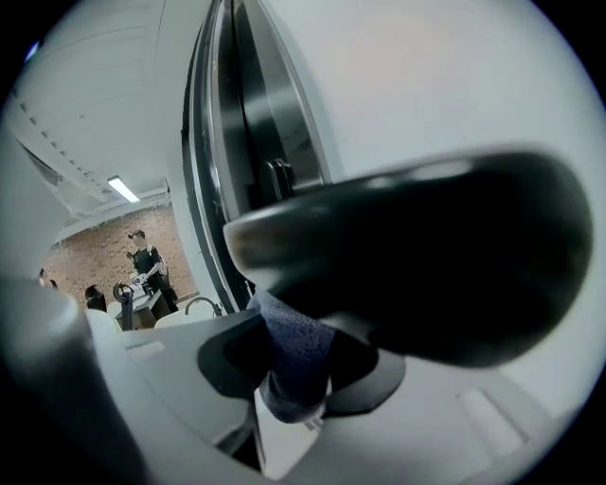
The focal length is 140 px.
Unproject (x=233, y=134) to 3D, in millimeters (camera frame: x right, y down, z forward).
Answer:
(-64, -96, 109)

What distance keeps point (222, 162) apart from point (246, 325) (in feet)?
0.439

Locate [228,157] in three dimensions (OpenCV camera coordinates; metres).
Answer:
(-0.068, -0.073, 0.113)

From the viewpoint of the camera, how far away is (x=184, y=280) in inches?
104.53

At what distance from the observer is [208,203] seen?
14.2cm

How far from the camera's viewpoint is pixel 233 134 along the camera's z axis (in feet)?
0.358

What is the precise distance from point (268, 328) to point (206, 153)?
18.3 centimetres

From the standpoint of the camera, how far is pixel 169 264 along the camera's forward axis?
8.415ft

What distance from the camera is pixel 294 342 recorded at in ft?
0.253

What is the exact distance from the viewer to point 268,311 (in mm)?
87

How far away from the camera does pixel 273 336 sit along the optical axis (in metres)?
0.079

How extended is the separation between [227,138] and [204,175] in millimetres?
56

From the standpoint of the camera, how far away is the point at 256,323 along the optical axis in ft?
0.242
